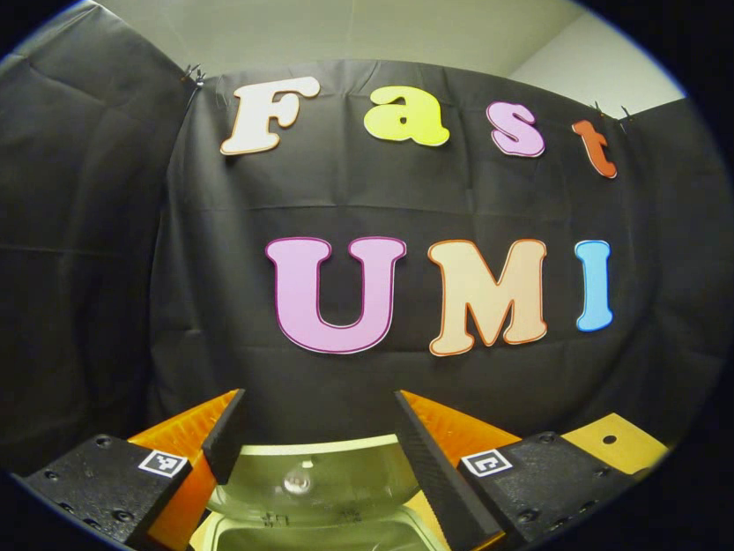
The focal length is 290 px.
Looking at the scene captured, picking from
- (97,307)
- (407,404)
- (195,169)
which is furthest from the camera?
(195,169)

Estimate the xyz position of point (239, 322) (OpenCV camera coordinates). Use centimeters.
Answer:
(-30.4, 13.1, 61.2)

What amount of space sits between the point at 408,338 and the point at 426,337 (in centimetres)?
4.3

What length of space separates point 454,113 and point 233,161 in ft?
2.022

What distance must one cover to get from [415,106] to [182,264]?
2.569 feet

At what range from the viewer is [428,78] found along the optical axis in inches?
24.28

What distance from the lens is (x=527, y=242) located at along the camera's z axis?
622 millimetres

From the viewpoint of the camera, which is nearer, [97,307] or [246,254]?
[97,307]

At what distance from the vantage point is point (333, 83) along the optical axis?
606mm

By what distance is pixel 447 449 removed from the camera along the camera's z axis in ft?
0.283

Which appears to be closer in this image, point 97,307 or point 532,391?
point 97,307

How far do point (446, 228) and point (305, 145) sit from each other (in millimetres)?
406

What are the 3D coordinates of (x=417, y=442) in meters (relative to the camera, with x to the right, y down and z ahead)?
(0.025, 0.080, 0.099)

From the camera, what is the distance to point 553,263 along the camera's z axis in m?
0.623

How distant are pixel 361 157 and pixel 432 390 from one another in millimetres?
661

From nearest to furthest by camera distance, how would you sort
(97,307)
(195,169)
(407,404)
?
(407,404) < (97,307) < (195,169)

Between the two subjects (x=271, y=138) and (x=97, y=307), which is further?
(x=271, y=138)

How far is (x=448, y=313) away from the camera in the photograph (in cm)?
61.6

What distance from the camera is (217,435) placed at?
0.086 m

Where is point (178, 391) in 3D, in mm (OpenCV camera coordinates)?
(-515, 384, 590)

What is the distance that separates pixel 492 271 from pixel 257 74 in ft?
3.043

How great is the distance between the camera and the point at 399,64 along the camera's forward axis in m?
0.612

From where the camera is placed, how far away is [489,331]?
61.9cm
